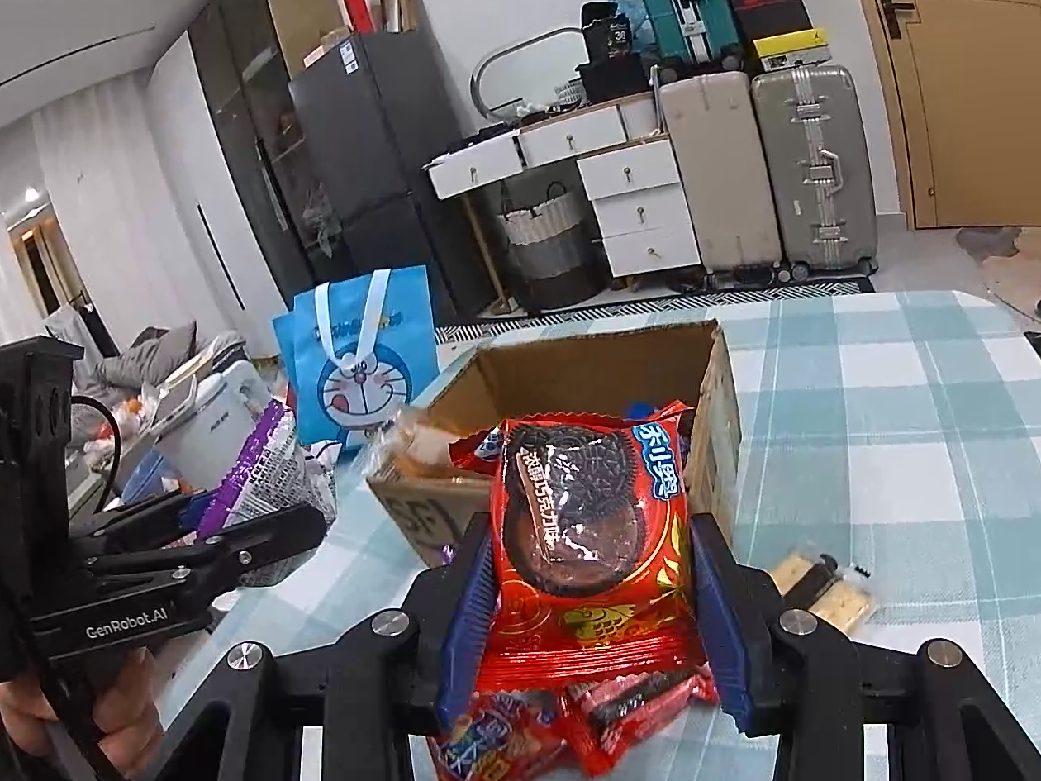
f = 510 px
The direct distance between the red crisp bag near (589, 503) and the cardboard box near (681, 362) works out to 25.0 cm.
The real width of the red crisp bag near (589, 503) is roughly 3.9 cm.
Between the cardboard box near (681, 362) and the red crisp bag near (589, 503), the one more in the foreground is the red crisp bag.
